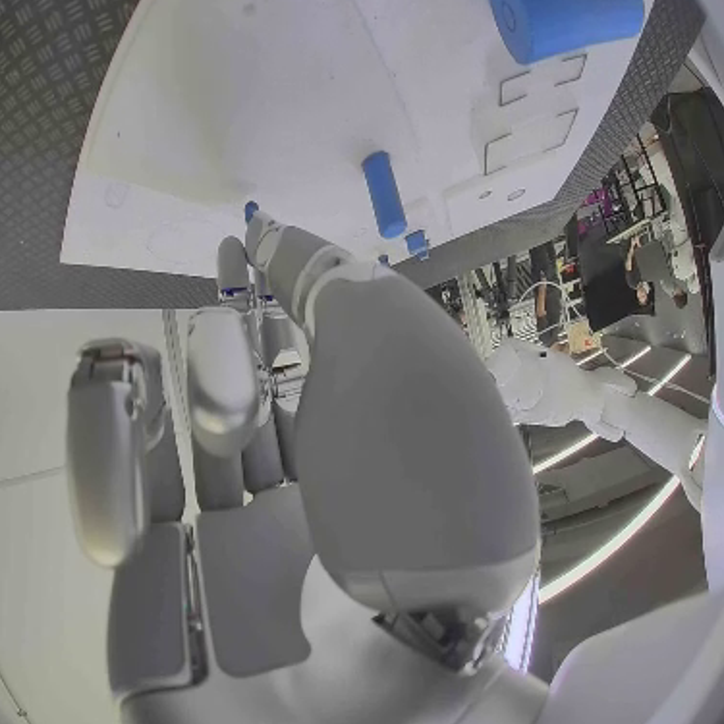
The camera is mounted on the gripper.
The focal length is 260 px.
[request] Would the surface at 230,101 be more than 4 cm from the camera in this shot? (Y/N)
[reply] Y
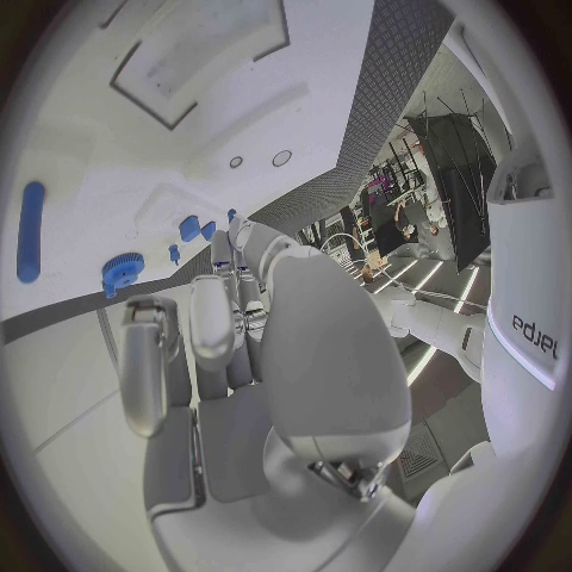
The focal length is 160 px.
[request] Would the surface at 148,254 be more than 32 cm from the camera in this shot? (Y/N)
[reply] N
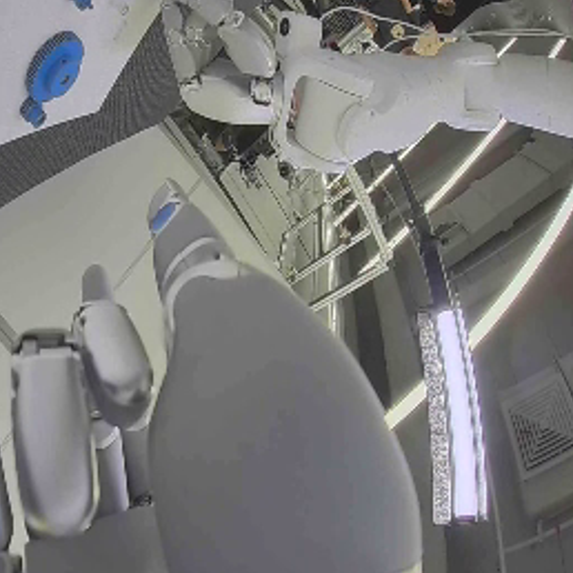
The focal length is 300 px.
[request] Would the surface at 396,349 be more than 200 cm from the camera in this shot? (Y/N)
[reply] Y
